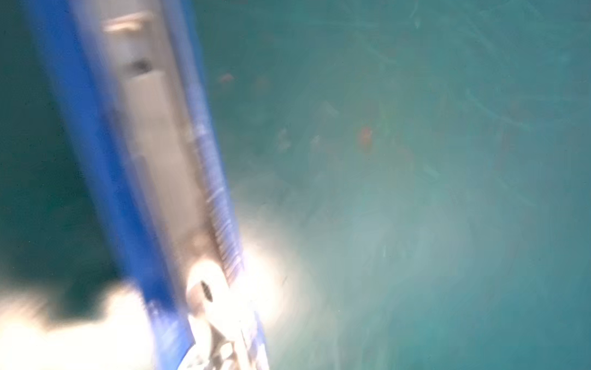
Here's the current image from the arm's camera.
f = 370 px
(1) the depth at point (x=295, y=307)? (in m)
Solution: 0.143 meters
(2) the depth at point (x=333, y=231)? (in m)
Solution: 0.144 meters
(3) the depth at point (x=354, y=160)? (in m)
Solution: 0.140 meters
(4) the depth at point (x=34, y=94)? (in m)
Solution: 0.082 meters
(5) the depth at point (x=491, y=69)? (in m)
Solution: 0.162 meters
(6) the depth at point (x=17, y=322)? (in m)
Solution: 0.090 meters
